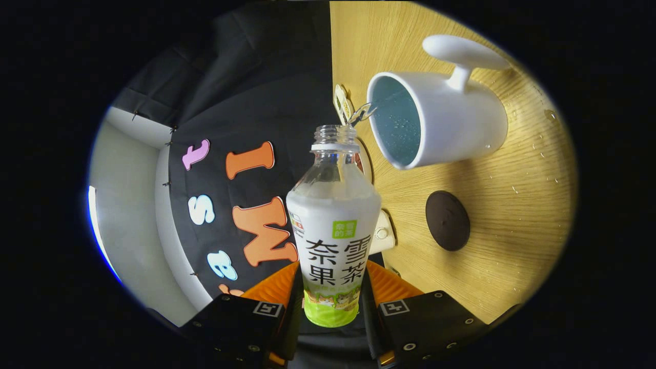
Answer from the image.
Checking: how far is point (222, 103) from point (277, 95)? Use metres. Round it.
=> approx. 0.42 m
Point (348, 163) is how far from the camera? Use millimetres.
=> approx. 99 mm
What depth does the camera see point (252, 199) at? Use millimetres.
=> approx. 699 mm
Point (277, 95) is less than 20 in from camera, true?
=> no
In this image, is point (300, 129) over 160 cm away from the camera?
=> no
